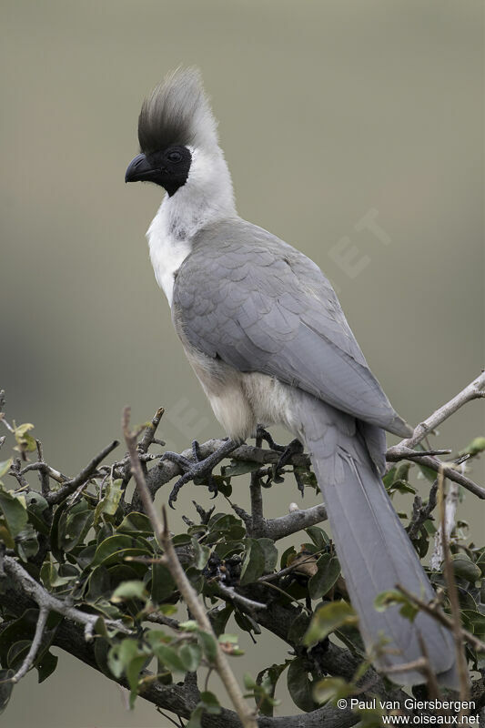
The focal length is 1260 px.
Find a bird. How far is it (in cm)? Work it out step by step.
Pixel: (279, 363)
Edge pixels: (147, 99), (448, 686)
Span in the image = √((448 - 147)² + (686 - 99)²) = 660 px
Physical span ≈ 48.0 cm
Depth = focal length · physical span / span in the image = 1260 · 48.0 / 660 = 91.6 cm
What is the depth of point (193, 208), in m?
1.095
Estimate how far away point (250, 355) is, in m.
0.914
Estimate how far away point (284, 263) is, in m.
0.957
